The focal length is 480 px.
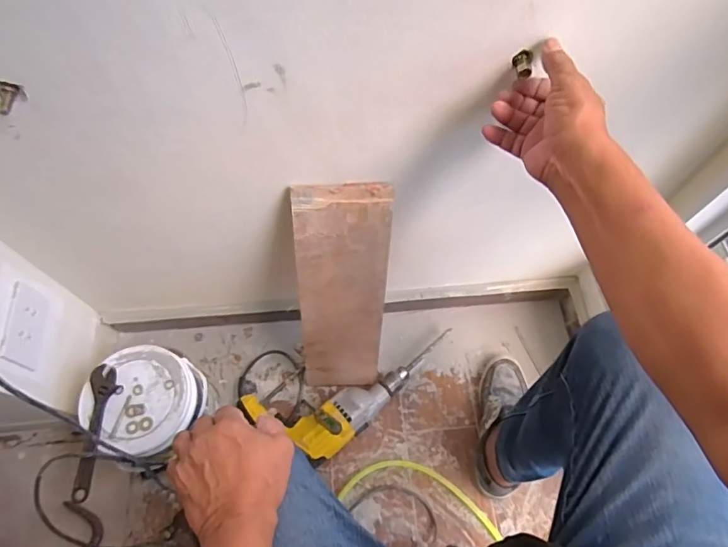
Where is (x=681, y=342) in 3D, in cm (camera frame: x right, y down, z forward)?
(21.4, 4.6, 32.1)

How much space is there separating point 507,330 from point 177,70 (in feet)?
2.669

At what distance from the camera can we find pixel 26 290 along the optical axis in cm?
72.8

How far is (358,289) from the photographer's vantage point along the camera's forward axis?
29.86 inches

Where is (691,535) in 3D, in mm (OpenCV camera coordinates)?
(297, 238, 433)

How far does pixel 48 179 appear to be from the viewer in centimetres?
57.7

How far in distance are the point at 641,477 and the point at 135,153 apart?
0.639 m

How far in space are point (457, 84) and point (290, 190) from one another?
0.804 feet

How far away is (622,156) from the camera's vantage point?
38.4 centimetres

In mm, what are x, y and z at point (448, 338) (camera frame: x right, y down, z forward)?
(181, 138, 1020)

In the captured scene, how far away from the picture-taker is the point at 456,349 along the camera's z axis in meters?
1.009

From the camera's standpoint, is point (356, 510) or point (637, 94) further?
point (356, 510)

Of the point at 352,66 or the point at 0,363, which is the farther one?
the point at 0,363

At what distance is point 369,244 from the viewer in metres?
0.686

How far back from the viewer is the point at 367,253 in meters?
0.698

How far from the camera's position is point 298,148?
1.846ft

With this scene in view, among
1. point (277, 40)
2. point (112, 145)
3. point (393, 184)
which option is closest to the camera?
point (277, 40)

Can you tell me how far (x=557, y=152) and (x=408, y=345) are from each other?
2.128 ft

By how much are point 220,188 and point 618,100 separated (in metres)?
0.500

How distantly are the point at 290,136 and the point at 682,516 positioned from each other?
0.544 m

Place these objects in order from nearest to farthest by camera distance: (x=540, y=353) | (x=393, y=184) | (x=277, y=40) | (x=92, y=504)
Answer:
(x=277, y=40) < (x=393, y=184) < (x=92, y=504) < (x=540, y=353)

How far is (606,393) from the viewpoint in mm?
512
